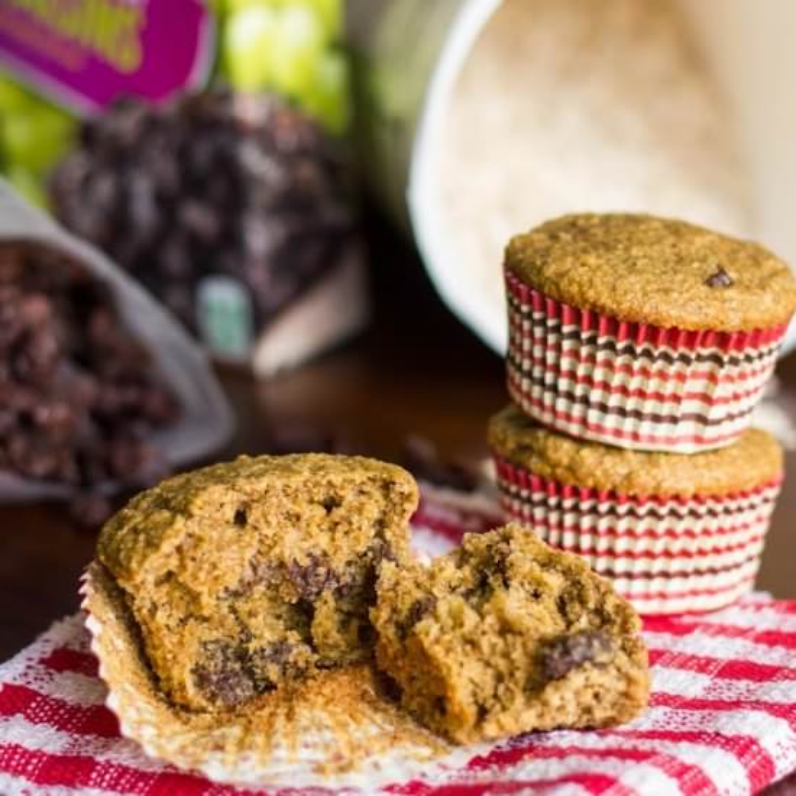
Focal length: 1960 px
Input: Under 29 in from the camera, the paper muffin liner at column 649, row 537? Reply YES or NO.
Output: YES.
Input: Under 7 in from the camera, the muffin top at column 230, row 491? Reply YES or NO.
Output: NO.
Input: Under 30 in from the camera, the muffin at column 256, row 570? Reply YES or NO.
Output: YES.
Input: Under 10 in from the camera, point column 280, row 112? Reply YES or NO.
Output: NO.
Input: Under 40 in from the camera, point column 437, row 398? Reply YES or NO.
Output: YES.
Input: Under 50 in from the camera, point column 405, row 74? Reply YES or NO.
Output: YES.
